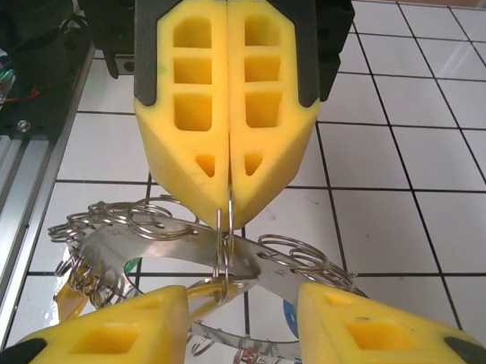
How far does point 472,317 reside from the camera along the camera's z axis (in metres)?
0.341

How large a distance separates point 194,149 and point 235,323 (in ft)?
0.854

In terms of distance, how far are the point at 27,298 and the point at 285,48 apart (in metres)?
0.319

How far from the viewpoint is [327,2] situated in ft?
0.447

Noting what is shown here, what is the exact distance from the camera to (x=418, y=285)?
1.158 ft

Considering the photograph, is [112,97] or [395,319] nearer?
[395,319]

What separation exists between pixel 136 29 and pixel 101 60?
0.431 m

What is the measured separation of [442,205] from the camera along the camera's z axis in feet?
1.339

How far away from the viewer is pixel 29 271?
12.50 inches

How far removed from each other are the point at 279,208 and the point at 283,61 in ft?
0.961

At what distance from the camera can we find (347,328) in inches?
2.69

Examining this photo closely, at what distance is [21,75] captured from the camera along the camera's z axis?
0.398m

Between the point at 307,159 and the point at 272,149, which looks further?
the point at 307,159

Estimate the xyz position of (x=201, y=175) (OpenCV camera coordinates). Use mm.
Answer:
(-11, -2, 90)

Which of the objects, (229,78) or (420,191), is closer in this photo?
(229,78)

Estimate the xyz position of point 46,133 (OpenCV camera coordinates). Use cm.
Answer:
(-22.0, -5.5, 38.9)

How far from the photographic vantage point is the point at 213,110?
9.3 centimetres

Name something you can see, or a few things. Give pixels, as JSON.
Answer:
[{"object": "keyring", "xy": [159, 246]}]
